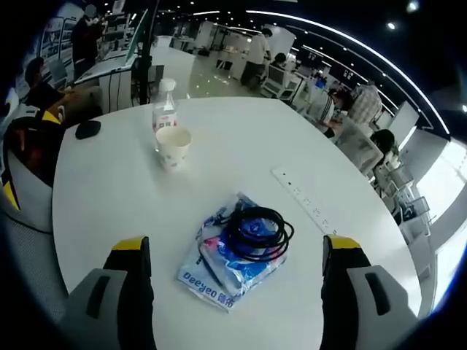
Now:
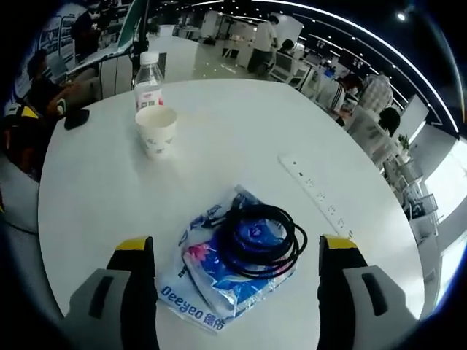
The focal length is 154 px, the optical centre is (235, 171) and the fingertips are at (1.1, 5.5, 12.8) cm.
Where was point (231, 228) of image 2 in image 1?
[235, 225]
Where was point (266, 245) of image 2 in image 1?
[264, 236]
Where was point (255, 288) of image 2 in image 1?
[257, 270]
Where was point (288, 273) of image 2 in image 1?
[282, 258]
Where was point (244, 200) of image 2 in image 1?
[245, 204]
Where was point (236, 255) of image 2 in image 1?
[241, 244]
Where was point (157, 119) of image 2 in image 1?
[175, 139]
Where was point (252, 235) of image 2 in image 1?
[252, 230]
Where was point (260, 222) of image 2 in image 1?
[257, 220]
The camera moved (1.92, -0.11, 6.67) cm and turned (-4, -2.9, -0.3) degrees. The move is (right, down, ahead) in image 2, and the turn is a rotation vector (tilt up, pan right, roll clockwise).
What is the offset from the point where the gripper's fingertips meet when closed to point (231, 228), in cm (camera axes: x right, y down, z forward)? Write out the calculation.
In image 1: (235, 225)
Lens distortion: small
With the camera's turn undone = (235, 225) rotated by (4, 2.9, 0.3) degrees = (242, 213)
Parallax in y = 213 - 228 = -15 px
Pixels from centre = 213 - 171 = 42 px
Depth = (focal length * move down - pixels from centre * move ahead) / parallax = (154 * (-0.11) - 42 * 6.67) / (-15) = (-16.94 - 280.14) / (-15) = -297.08 / (-15) = 19.8 cm
Right of the camera: about -0.6 cm
Down from the camera: about 7.7 cm
Offset = (right, down, depth) - fingertips = (-0.6, 7.7, 19.8) - (1.1, 5.5, 12.8) = (-1.7, 2.2, 7.0) cm
Between the fingers? no
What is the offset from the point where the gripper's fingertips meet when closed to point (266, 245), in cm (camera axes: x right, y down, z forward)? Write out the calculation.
In image 1: (264, 236)
Lens distortion: small
With the camera's turn undone = (264, 236) rotated by (4, 2.9, 0.3) degrees = (271, 224)
Parallax in y = 224 - 245 = -21 px
Pixels from centre = 224 - 171 = 53 px
Depth = (focal length * move down - pixels from centre * move ahead) / parallax = (154 * (-0.11) - 53 * 6.67) / (-21) = (-16.94 - 353.51) / (-21) = -370.45 / (-21) = 17.6 cm
Right of the camera: about 4.0 cm
Down from the camera: about 9.3 cm
Offset = (right, down, depth) - fingertips = (4.0, 9.3, 17.6) - (1.1, 5.5, 12.8) = (2.9, 3.8, 4.8) cm
Between the fingers? no
